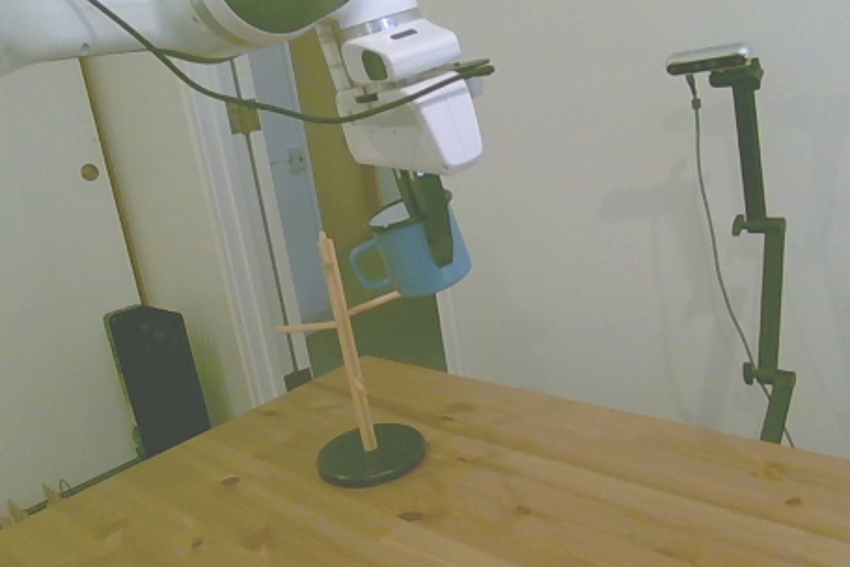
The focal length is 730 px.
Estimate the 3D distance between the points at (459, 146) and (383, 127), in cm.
10.2
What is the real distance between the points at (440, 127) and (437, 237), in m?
0.139
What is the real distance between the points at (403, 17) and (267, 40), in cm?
11.2
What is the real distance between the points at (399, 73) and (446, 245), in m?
0.183
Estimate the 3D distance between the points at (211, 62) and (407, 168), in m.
0.186
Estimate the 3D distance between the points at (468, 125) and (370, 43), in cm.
10.0
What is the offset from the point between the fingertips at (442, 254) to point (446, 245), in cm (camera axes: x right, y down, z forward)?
0.4, -0.8, -1.0
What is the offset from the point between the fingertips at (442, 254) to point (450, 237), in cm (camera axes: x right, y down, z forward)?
0.7, -1.5, -1.1
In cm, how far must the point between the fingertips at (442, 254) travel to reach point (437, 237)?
2.5
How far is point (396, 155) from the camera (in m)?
0.636
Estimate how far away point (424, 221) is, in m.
0.664
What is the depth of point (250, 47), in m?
0.561
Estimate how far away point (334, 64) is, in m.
0.599
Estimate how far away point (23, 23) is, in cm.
48.6
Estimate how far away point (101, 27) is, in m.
0.542
